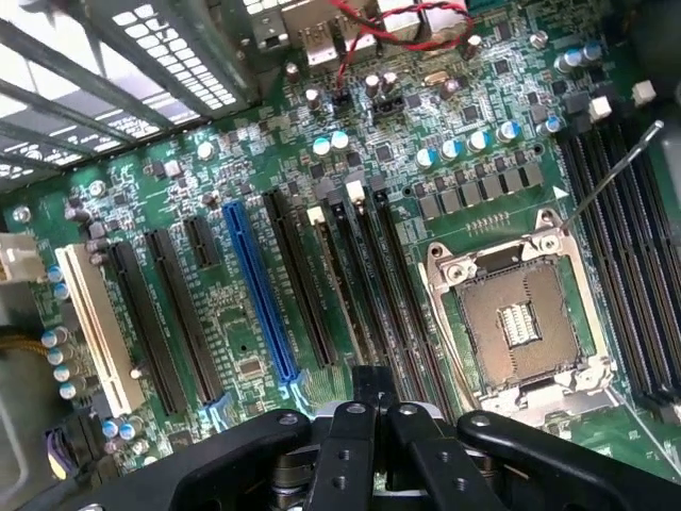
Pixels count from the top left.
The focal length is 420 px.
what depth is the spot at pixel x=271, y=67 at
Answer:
206 millimetres or so.
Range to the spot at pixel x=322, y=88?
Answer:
Estimated at 204 millimetres.
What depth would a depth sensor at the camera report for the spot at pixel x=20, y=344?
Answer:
Around 202 millimetres.
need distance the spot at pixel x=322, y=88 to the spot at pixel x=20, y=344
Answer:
I'd say 193 millimetres.
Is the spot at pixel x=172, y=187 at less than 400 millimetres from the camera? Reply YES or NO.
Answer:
YES
